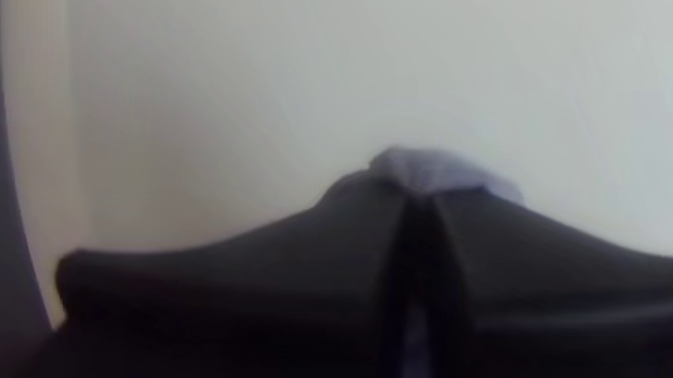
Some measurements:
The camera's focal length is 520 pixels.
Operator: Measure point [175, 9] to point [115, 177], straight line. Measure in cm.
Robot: roughly 41.0 cm
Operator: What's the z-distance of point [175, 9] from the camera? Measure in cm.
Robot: roughly 83.1 cm
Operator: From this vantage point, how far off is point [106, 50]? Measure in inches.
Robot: roughly 38.7 in
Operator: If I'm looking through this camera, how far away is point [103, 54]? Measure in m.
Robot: roughly 0.994 m
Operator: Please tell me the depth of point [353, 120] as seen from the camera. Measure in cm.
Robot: roughly 67.1 cm
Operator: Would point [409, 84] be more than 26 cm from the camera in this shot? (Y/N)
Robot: Y
